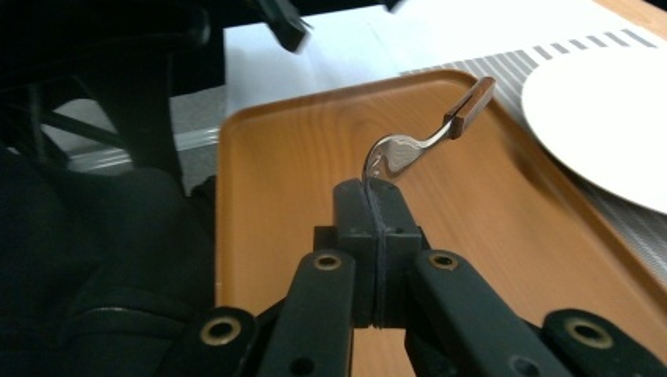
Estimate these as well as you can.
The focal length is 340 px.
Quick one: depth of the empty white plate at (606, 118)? 11.6 inches
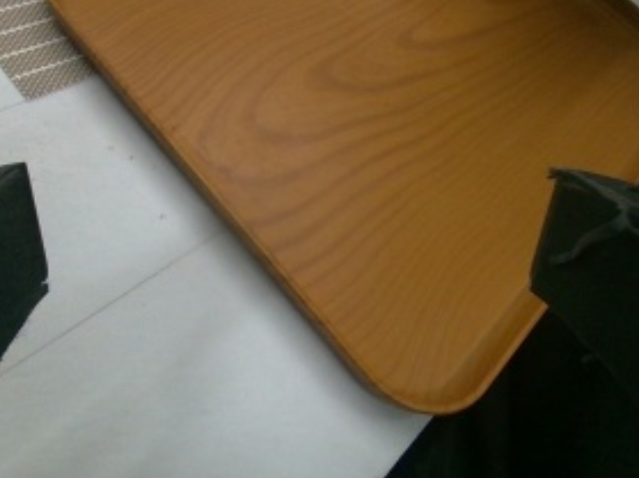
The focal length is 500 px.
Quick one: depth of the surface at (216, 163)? 8.0 inches
